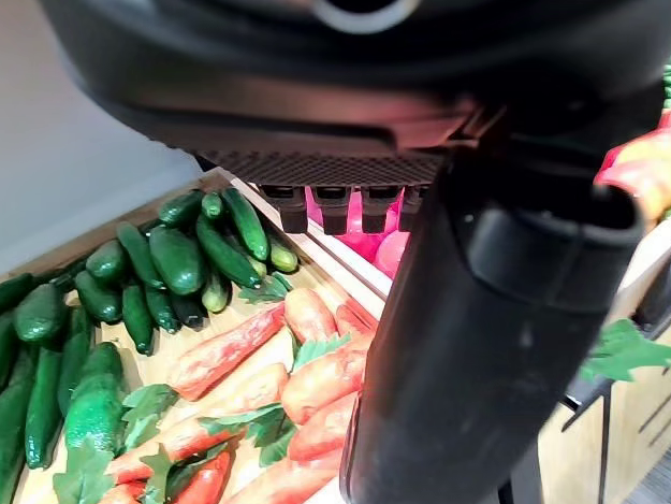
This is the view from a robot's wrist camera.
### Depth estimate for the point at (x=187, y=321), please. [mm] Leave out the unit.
406

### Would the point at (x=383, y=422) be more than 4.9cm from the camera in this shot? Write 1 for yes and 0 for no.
1

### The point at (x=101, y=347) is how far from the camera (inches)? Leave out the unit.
14.8

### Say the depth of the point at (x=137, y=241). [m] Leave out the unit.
0.488

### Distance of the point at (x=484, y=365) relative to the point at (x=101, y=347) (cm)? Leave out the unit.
44.0

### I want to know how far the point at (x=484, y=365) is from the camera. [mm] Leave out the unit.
59

